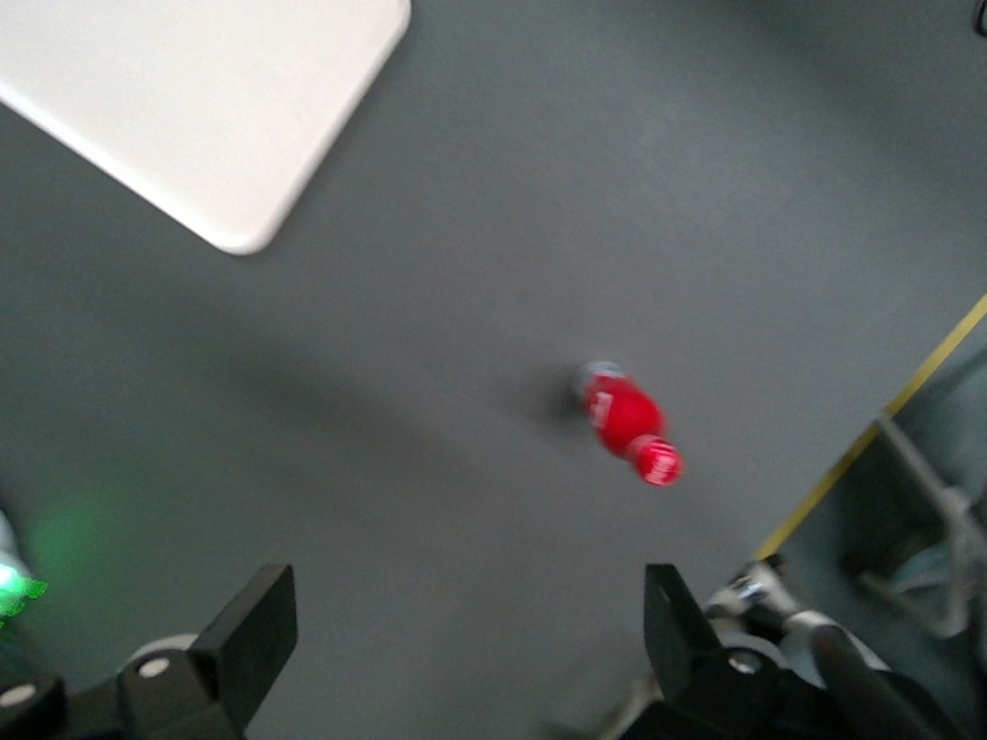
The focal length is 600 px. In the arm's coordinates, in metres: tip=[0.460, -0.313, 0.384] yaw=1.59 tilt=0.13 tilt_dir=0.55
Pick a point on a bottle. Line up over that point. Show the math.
Bottle: pixel (629, 426)
Where the gripper would land: (462, 329)
Error right in the image ≈ 0.113 m
Error up in the image ≈ -0.047 m
Image right, in the arm's axes = (cos(yaw), sin(yaw)) = (cos(1.59), sin(1.59)) = (-0.019, 1.000)
Image up, in the arm's axes = (-sin(yaw), cos(yaw)) = (-1.000, -0.019)
Move = error right * image right + error up * image up = 0.113 * (-0.019, 1.000) + (-0.047) * (-1.000, -0.019) = (0.045, 0.114) m
New position = tip + move = (0.460, -0.313) + (0.045, 0.114) = (0.505, -0.199) m
Distance to move = sqrt(0.045^2 + 0.114^2) = 0.123 m
Lined up before moving (within 0.02 m)? 0.123 >= 0.02, so no
